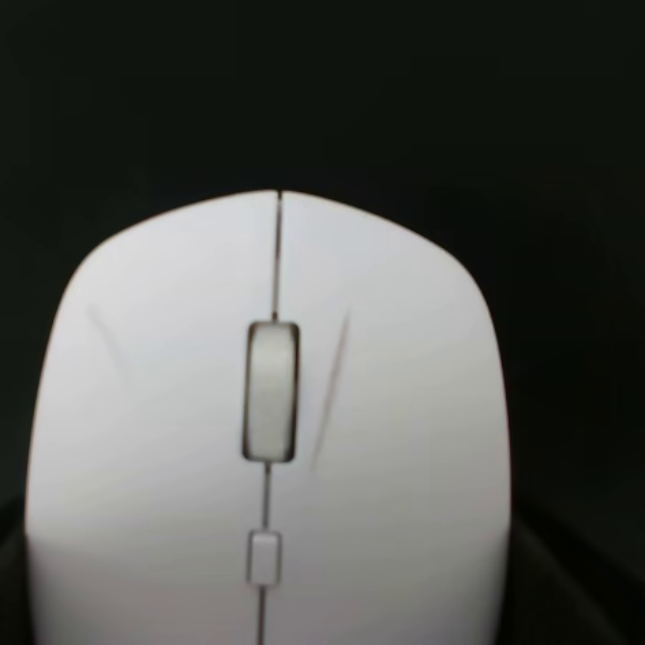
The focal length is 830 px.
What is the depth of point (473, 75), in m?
0.14
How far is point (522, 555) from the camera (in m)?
0.11
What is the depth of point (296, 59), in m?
0.15
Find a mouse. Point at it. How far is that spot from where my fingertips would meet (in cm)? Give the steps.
Where the fingertips would meet: pixel (256, 526), depth ≈ 12.0 cm
Mouse: pixel (270, 443), depth ≈ 10.3 cm
Forward = object depth - fingertip depth = 10.3 - 12.0 = -1.7 cm
Right of the fingertips ≈ 0.1 cm
Down from the fingertips ≈ -1.4 cm
Total distance = sqrt(forward^2 + right^2 + down^2) = sqrt((-1.7)^2 + 0.1^2 + (-1.4)^2) = 2.2 cm
